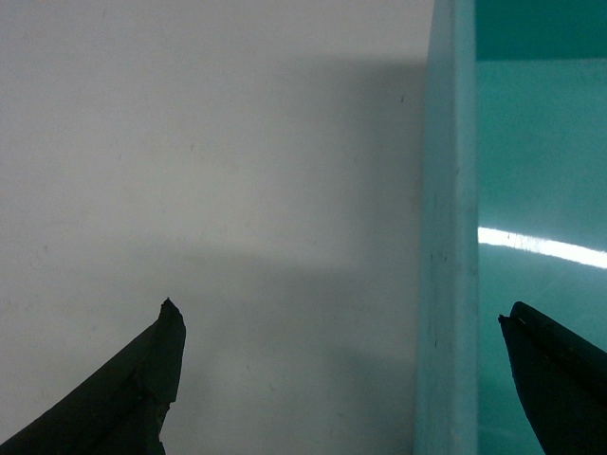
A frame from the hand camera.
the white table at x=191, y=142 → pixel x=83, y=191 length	0.055 m.
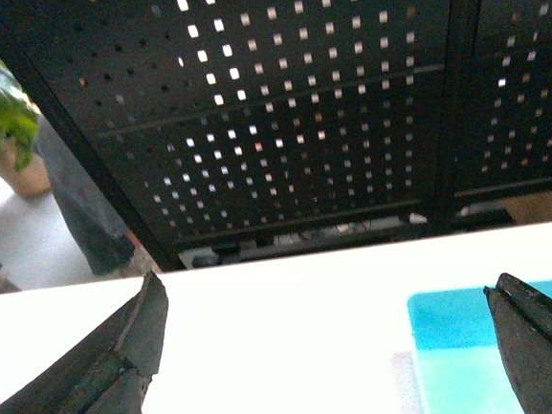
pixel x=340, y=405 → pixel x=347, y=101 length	0.446 m.
